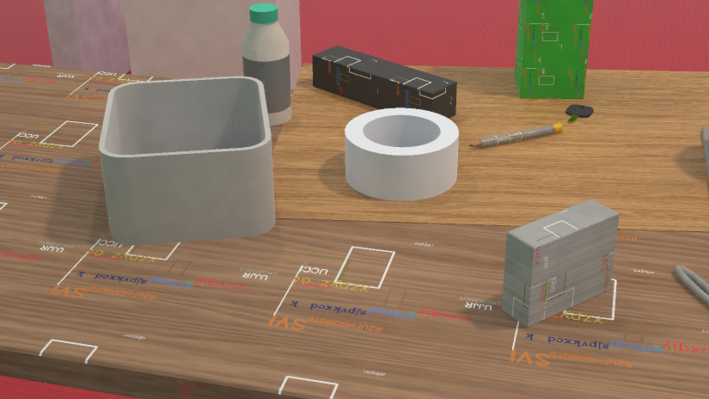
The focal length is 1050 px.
| distance camera to pixel column 236, row 66 | 2.574 meters |
| closest to lens, the bottle at column 269, row 60 or the bin at column 187, row 179 | the bin |
| Euclidean the bottle at column 269, row 60–pixel column 402, row 90 | 0.151 meters |
| farthest of pixel column 641, row 392 and pixel column 402, row 90 | pixel column 402, row 90 |
